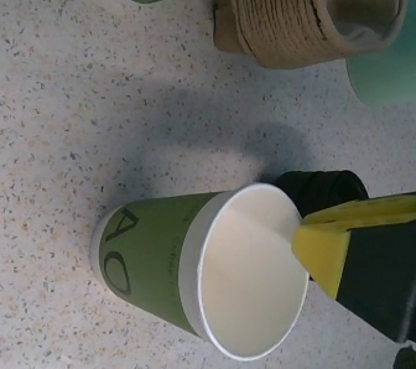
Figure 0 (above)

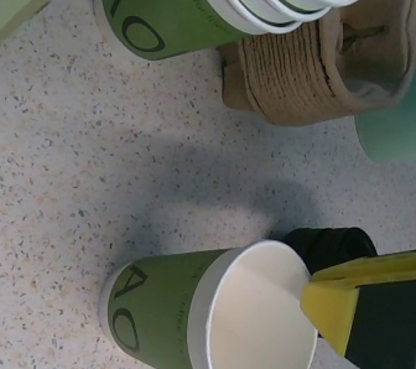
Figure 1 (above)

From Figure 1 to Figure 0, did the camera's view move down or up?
down
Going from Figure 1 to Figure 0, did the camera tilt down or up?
down
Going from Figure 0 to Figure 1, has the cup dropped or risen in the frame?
dropped
